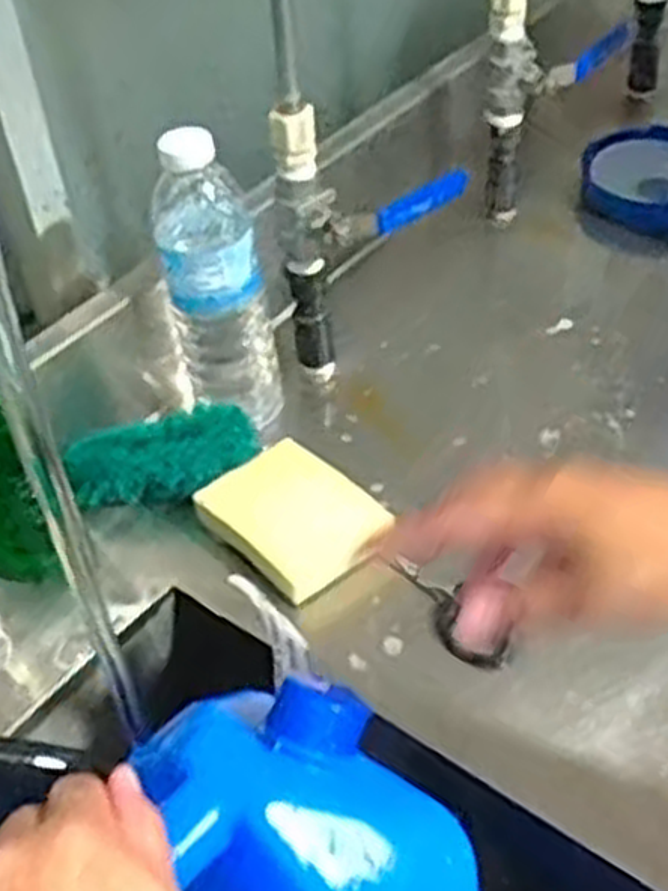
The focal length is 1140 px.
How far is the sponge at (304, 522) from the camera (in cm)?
69.2
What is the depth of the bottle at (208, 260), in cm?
71.8
